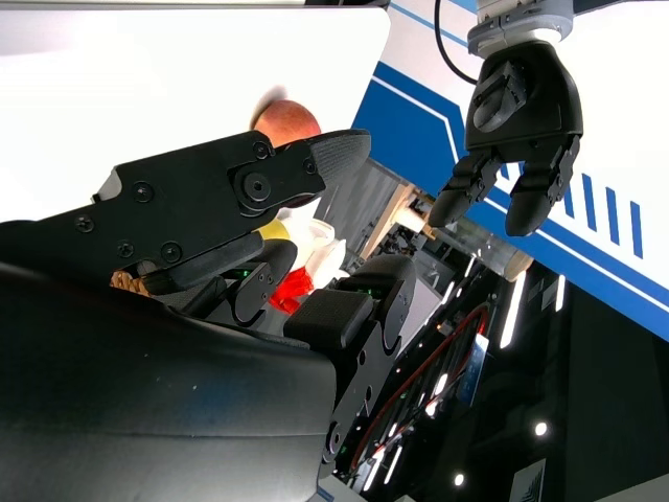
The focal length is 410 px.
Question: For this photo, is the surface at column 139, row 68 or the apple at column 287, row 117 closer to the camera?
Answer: The surface at column 139, row 68.

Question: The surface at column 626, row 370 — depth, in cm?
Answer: 289.4 cm.

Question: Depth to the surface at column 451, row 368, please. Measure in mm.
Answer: 4313 mm.

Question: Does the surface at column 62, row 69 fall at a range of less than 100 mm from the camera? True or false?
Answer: False.

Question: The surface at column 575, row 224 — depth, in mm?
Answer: 1051 mm.

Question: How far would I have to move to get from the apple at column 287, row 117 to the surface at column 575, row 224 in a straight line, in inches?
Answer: 36.7 in.

